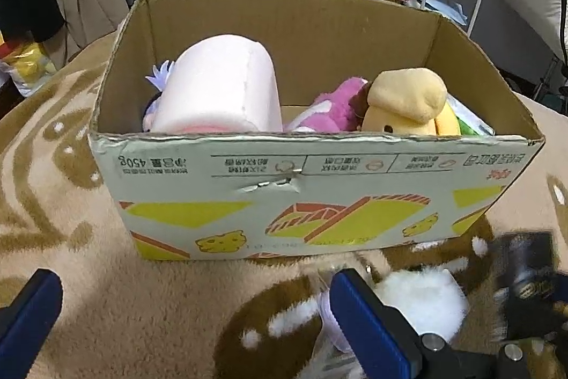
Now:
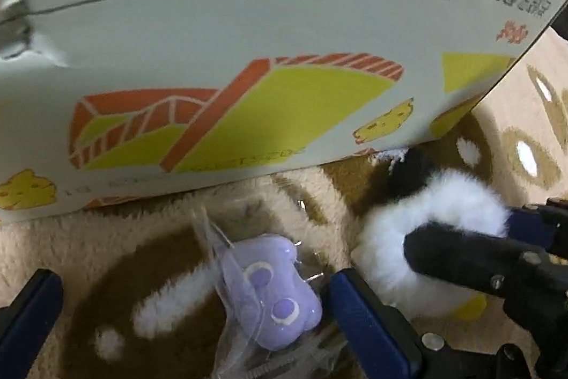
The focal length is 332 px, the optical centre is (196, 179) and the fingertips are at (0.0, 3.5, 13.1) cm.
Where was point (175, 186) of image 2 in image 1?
[302, 252]
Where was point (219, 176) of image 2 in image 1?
[327, 249]
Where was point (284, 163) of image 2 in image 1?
[363, 245]
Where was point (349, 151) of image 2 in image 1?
[399, 241]
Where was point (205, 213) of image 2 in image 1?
[316, 269]
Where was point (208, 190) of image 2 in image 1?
[319, 256]
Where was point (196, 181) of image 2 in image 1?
[314, 250]
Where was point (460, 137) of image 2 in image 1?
[476, 235]
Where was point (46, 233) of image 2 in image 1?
[217, 270]
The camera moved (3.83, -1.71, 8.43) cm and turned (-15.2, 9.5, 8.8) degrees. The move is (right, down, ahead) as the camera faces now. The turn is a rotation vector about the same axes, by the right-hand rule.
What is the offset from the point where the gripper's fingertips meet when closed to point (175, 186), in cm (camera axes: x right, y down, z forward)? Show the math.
Same point in image 1: (302, 252)
Lens distortion: too large to triangulate
Estimated depth: about 11.2 cm
Right of the camera = (x - centre x) * depth / focal length = (175 - 196) * 11.2 / 332 = -0.7 cm
Down from the camera = (y - centre y) * depth / focal length = (186 - 179) * 11.2 / 332 = 0.2 cm
From the fingertips = (right, down, depth) - fingertips = (-0.7, 0.2, 11.2) - (0.0, 3.5, 13.1) = (-0.7, -3.3, -1.9) cm
Between the fingers? no
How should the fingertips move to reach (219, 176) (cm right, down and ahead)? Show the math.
Same point in image 1: (327, 249)
Lens distortion: too large to triangulate
Estimated depth: about 11.3 cm
Right of the camera = (x - centre x) * depth / focal length = (219 - 196) * 11.3 / 332 = 0.8 cm
Down from the camera = (y - centre y) * depth / focal length = (176 - 179) * 11.3 / 332 = -0.1 cm
From the fingertips = (right, down, depth) - fingertips = (0.8, -0.1, 11.3) - (0.0, 3.5, 13.1) = (0.8, -3.6, -1.8) cm
Between the fingers? no
